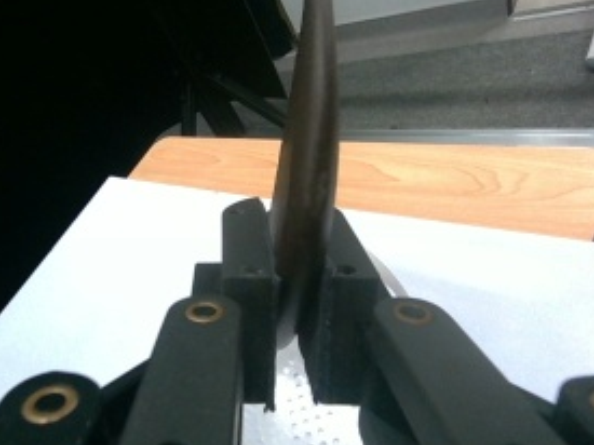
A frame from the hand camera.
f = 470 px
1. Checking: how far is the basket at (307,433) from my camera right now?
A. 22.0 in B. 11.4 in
B. 11.4 in
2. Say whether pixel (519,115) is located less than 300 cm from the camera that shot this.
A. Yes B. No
A. Yes
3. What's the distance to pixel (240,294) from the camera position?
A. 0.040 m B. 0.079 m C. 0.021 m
B. 0.079 m
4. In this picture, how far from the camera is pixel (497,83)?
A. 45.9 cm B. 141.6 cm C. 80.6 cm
B. 141.6 cm
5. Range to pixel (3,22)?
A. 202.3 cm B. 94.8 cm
B. 94.8 cm
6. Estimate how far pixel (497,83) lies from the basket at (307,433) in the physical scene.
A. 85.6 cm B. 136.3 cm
B. 136.3 cm
